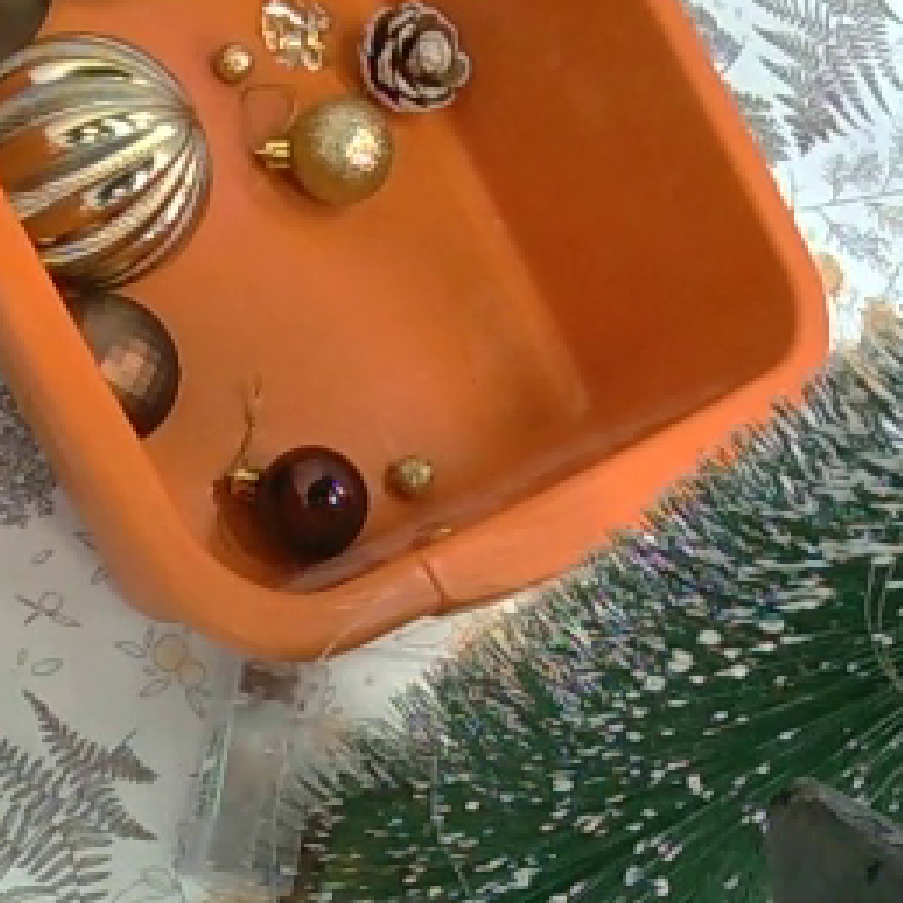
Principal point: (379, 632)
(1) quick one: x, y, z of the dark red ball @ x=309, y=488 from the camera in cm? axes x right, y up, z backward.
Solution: -2.3, 4.7, -44.2
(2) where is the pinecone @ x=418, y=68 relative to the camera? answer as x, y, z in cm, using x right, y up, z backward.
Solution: 1.4, 21.2, -51.1
